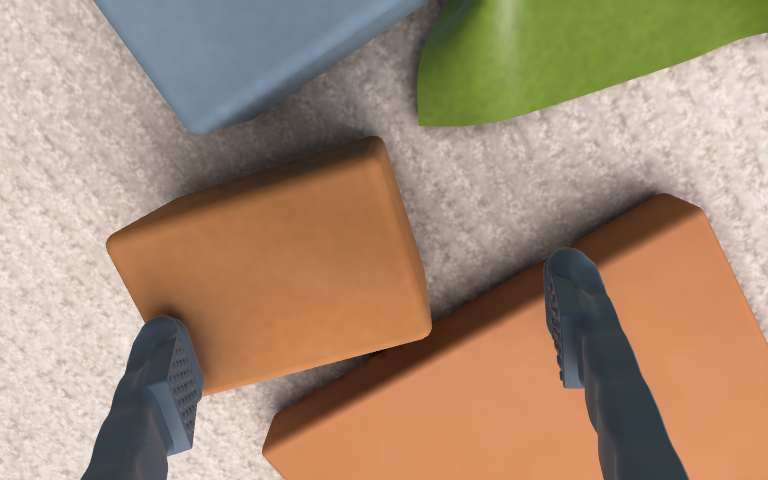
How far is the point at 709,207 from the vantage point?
21.4 centimetres

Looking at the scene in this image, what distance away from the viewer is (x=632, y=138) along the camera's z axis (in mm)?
205

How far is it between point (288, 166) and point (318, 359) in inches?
2.97

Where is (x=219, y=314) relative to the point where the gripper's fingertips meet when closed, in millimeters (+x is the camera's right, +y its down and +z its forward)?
(-53, -3, -4)

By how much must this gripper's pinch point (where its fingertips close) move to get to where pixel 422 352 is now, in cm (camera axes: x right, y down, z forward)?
(2.3, 2.1, 4.1)

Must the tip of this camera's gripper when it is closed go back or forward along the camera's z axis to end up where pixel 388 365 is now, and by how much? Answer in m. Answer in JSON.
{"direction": "forward", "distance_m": 0.050}

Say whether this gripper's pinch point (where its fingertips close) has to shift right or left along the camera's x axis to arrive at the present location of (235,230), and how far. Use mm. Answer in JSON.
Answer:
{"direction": "left", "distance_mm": 44}

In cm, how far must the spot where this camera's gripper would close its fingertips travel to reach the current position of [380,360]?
6.5

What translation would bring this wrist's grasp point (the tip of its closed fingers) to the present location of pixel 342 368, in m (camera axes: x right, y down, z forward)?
(-0.016, 0.037, 0.072)

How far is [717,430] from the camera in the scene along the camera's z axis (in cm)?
21.6

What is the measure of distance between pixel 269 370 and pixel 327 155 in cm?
8.3

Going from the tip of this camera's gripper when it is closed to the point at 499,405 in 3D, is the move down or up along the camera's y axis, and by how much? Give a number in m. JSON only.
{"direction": "down", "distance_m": 0.045}

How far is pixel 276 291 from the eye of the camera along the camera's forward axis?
0.547 feet

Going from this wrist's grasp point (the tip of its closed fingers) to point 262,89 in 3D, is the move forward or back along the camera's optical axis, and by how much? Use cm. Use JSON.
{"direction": "back", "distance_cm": 2.8}

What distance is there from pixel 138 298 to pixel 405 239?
9.6cm

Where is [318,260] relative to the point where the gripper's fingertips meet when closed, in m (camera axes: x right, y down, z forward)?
(-0.017, -0.022, -0.012)

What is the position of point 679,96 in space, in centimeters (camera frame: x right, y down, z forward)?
(12.2, -5.9, 19.9)

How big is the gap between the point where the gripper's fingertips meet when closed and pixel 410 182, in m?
0.069

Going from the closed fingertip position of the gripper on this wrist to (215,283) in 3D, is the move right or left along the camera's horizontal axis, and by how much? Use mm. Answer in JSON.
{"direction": "left", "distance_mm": 53}

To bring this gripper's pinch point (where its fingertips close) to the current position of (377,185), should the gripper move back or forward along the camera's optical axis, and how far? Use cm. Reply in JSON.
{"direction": "back", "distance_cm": 2.0}
